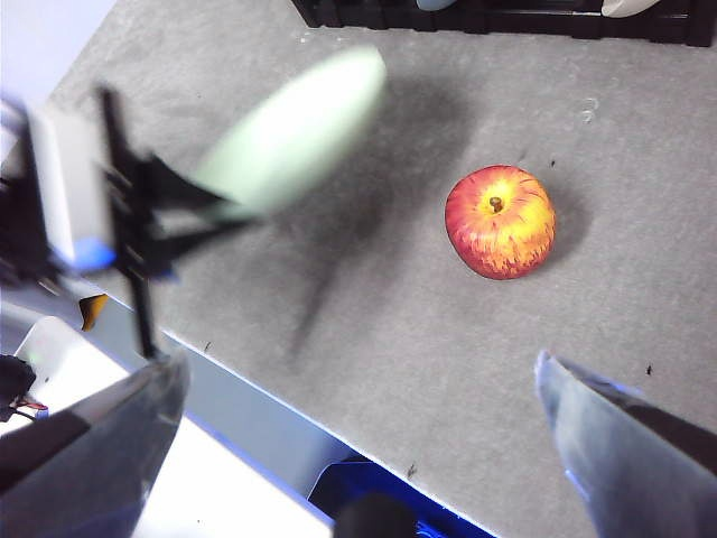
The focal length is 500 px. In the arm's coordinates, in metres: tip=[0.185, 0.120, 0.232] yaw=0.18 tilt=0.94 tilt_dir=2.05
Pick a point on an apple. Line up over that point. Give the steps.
Apple: at (499, 207)
Going straight down, the gripper lands at: (499, 472)
Error right in the picture ≈ 0.028 m
Error up in the picture ≈ 0.149 m
Picture right, in the arm's axes = (cos(yaw), sin(yaw)) = (cos(0.18), sin(0.18)) = (0.984, 0.179)
Picture up, in the arm's axes = (-sin(yaw), cos(yaw)) = (-0.179, 0.984)
Move = error right · picture right + error up · picture up = 0.028 · (0.984, 0.179) + 0.149 · (-0.179, 0.984) = (0.001, 0.152) m
New position = tip + move = (0.185, 0.120) + (0.001, 0.152) = (0.186, 0.272) m
Length of the move = √(0.001² + 0.152²) = 0.152 m
Lined up before the move (within 0.02 m)? 0.152 ≥ 0.02, so no
